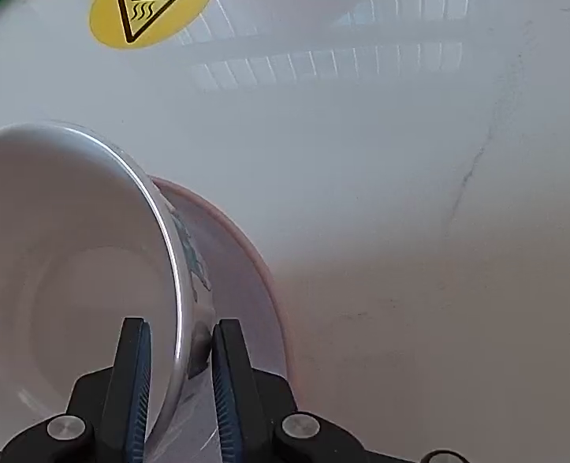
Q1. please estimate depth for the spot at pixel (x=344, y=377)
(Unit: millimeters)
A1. 209 mm.

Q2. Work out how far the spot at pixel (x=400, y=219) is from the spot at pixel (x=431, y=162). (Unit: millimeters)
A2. 33 mm.

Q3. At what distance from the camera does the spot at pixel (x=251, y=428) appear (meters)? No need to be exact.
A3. 0.08 m.

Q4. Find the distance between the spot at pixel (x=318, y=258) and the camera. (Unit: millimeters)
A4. 227 mm.

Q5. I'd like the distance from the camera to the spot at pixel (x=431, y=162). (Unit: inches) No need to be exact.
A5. 9 in.

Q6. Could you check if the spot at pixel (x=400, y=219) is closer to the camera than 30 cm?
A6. Yes.

